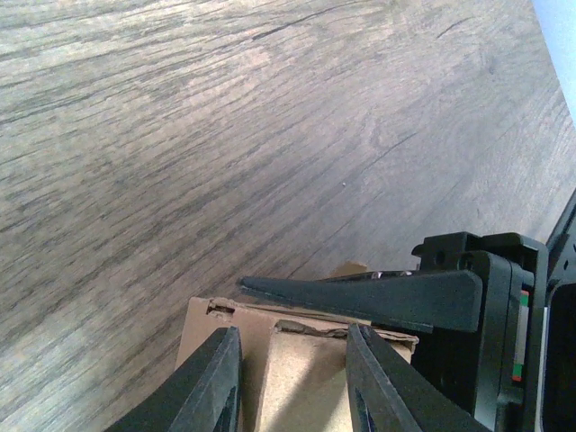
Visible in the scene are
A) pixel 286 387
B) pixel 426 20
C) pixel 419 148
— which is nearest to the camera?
pixel 286 387

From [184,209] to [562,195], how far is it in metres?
0.46

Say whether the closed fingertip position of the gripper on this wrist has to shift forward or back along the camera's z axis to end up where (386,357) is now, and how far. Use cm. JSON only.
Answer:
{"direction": "back", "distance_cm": 2.5}

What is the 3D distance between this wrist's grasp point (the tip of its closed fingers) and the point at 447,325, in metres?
0.05

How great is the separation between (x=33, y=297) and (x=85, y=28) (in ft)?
0.38

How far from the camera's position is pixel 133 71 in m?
0.16

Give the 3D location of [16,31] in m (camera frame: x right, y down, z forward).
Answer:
(-0.110, -0.075, 0.140)

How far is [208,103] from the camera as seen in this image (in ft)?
0.60

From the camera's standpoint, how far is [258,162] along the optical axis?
0.20 metres

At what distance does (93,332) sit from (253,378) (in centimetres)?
8.8

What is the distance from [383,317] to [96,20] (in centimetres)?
17.3

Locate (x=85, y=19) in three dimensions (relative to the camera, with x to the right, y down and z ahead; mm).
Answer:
(-91, -88, 154)

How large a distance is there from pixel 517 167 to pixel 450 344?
12.64 inches

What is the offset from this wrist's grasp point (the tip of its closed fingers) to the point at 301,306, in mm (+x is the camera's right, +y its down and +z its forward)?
(3, -6, 21)

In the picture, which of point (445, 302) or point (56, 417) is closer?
point (445, 302)

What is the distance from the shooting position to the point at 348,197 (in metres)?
0.23

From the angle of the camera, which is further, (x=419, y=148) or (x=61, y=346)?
(x=419, y=148)

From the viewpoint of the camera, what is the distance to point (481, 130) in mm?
333

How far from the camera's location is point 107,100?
0.509ft

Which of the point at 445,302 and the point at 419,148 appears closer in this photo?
the point at 445,302

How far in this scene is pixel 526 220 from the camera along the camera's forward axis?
0.36 m

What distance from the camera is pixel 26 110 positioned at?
0.14 metres

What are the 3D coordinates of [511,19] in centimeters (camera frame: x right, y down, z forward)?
(25.0, -22.7, 39.7)

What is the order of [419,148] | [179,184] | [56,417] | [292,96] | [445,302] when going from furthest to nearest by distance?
[419,148] > [292,96] > [179,184] > [56,417] > [445,302]

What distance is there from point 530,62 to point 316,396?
0.48 m

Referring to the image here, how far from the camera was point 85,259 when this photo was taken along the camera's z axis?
0.14 meters

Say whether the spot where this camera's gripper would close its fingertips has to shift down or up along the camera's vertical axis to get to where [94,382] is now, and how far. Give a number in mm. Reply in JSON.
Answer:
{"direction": "down", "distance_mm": 31}
